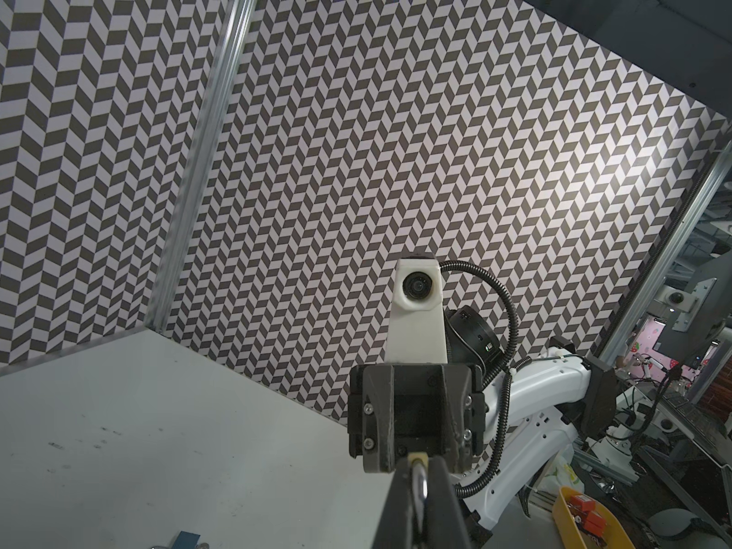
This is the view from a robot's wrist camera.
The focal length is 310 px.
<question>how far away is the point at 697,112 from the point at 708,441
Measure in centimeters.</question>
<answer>Approx. 61.9 cm.</answer>
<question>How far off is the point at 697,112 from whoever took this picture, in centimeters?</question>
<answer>Approx. 57.1 cm.</answer>
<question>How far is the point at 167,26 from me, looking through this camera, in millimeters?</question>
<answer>Approx. 617 mm.</answer>
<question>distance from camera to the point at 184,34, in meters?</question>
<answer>Approx. 0.649 m.</answer>
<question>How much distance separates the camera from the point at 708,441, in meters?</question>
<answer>Approx. 0.445 m.</answer>
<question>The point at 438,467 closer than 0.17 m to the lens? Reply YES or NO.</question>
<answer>YES.</answer>
